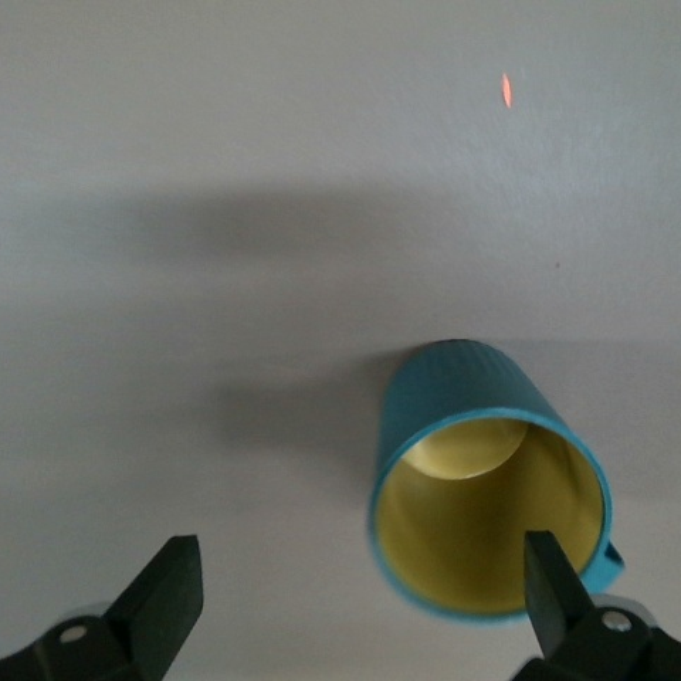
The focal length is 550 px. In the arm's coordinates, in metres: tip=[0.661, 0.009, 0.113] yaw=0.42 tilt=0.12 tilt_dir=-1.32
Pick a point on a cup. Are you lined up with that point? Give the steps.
Cup: pixel (483, 467)
Spot straight below the gripper: (369, 492)
Error right in the picture ≈ 0.053 m
Error up in the picture ≈ -0.034 m (measured parallel to the ground, though from here the point appears above the landing spot)
Picture right, in the arm's axes = (cos(yaw), sin(yaw)) = (cos(0.42), sin(0.42)) = (0.913, 0.408)
Picture up, in the arm's axes = (-sin(yaw), cos(yaw)) = (-0.408, 0.913)
Move = error right · picture right + error up · picture up = 0.053 · (0.913, 0.408) + (-0.034) · (-0.408, 0.913) = (0.062, -0.009) m
Goal = tip + move = (0.661, 0.009) + (0.062, -0.009) = (0.723, 0.000) m
Distance to move = √(0.062² + (-0.009)²) = 0.063 m
Lined up (within 0.02 m)? 0.063 ≥ 0.02, so no
